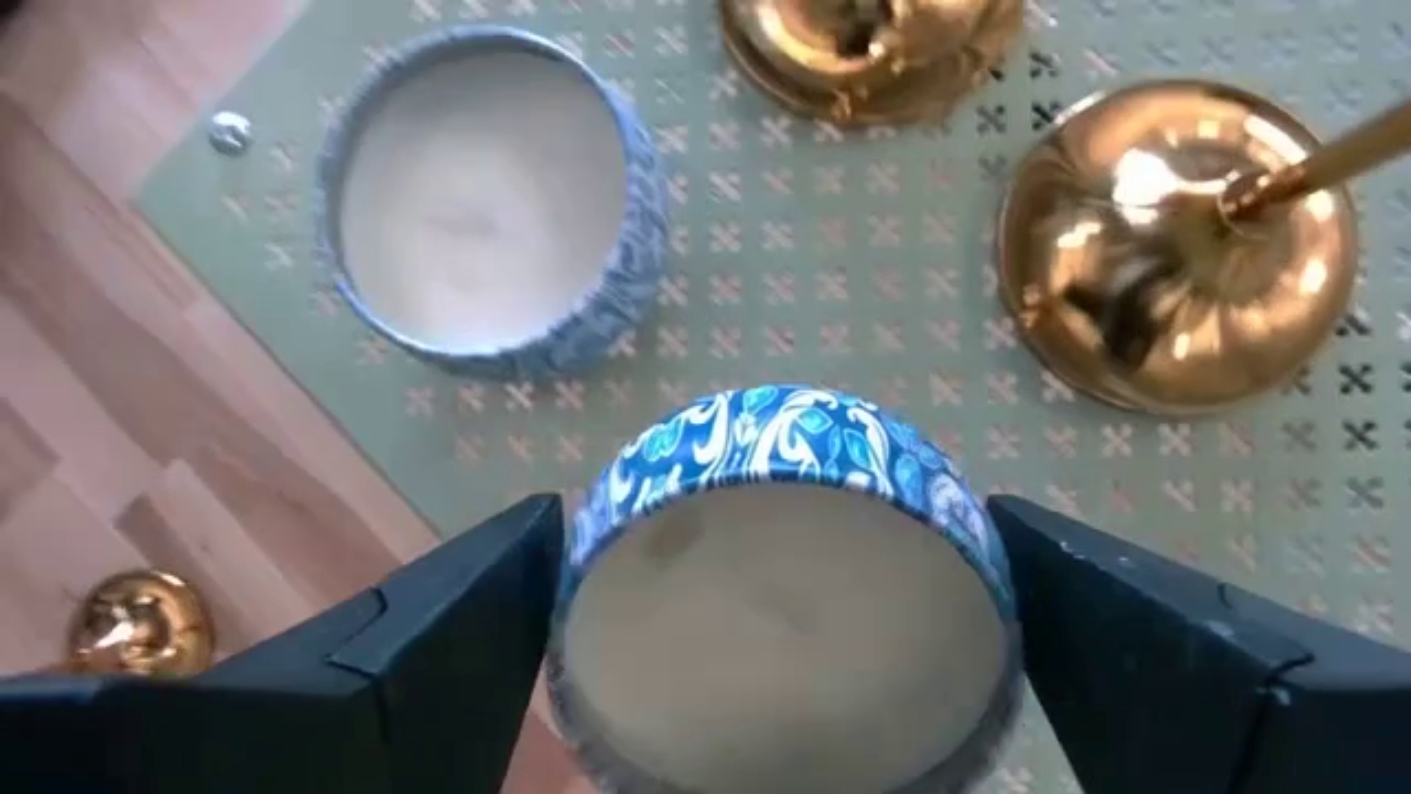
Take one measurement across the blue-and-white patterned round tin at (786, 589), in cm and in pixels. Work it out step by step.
True size ≈ 5.7 cm
Edges: (558, 589), (1013, 589)
Apparent size = 1013 - 558 = 455 px
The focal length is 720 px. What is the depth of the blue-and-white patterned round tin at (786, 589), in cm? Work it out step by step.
Depth = focal length × true size / apparent size = 720 × 5.7 / 455 = 9.0 cm
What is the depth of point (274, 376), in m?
0.326
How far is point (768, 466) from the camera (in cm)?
8.1
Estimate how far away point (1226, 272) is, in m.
0.129
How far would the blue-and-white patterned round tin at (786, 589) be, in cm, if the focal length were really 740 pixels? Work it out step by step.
Depth = focal length × true size / apparent size = 740 × 5.7 / 455 = 9.3 cm
